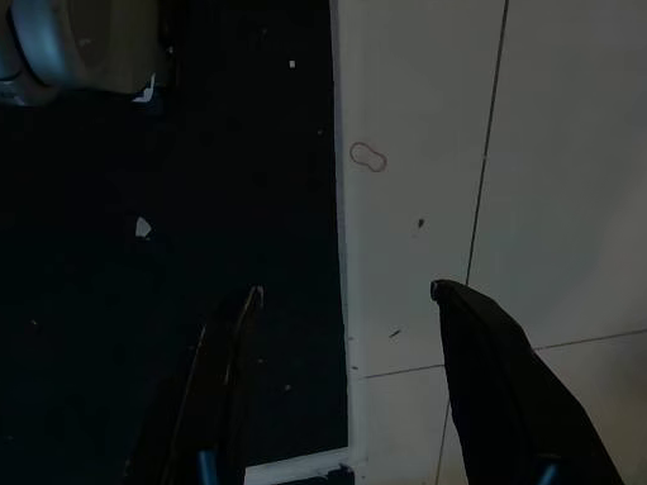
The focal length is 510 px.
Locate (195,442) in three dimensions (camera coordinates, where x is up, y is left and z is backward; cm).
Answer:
(-2.6, 1.7, -6.7)

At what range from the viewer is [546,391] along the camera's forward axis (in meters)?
0.076

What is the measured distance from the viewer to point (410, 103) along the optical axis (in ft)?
1.754

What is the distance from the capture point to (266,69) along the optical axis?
0.486 meters

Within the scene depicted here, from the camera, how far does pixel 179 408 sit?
7.2cm

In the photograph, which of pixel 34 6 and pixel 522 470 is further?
pixel 34 6

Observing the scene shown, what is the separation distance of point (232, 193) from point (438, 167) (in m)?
0.231

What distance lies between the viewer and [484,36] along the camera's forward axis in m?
0.529

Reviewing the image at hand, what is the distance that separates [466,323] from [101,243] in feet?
1.680

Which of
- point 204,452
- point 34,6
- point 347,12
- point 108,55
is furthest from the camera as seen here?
point 347,12

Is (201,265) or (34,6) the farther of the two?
(201,265)

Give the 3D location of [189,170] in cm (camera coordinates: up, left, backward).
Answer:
(7.3, 13.6, -51.3)

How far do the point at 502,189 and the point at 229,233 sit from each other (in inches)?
12.66

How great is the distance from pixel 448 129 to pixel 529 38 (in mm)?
125

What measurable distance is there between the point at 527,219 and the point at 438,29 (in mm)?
262

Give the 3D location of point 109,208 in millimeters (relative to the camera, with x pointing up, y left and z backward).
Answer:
(35, 219, -518)

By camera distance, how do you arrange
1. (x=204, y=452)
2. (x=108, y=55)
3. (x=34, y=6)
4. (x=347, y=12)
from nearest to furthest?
1. (x=204, y=452)
2. (x=34, y=6)
3. (x=108, y=55)
4. (x=347, y=12)

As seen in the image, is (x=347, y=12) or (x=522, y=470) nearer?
(x=522, y=470)

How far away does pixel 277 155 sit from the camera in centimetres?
52.7

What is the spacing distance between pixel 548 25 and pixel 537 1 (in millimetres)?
30

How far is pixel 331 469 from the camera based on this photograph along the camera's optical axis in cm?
79.1

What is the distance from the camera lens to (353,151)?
1.767ft

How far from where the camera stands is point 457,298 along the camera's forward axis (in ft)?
0.327
